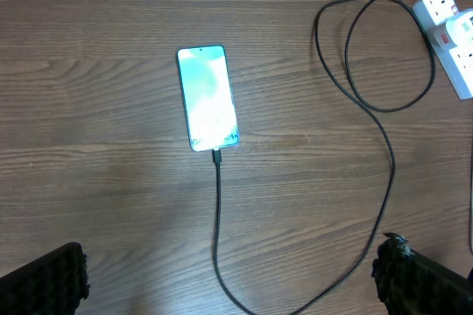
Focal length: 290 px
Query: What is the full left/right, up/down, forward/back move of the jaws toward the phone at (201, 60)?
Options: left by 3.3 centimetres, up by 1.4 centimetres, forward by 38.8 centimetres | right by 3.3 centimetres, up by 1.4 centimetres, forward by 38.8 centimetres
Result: left by 3.3 centimetres, up by 1.4 centimetres, forward by 38.8 centimetres
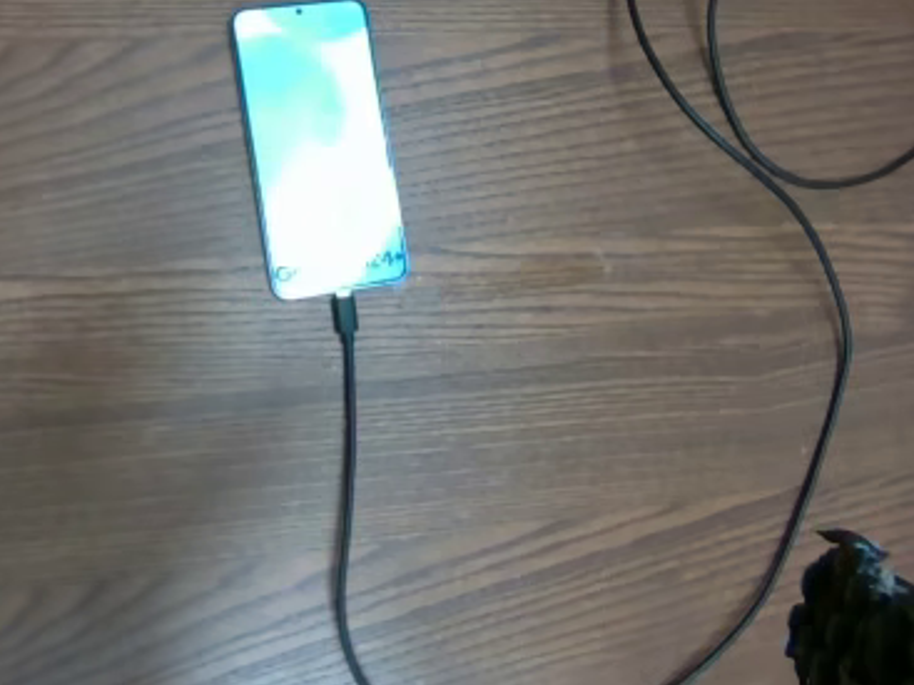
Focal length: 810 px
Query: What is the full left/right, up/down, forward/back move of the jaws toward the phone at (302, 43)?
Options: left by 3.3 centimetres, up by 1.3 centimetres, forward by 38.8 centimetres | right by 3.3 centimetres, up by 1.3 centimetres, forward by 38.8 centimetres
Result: left by 3.3 centimetres, up by 1.3 centimetres, forward by 38.8 centimetres
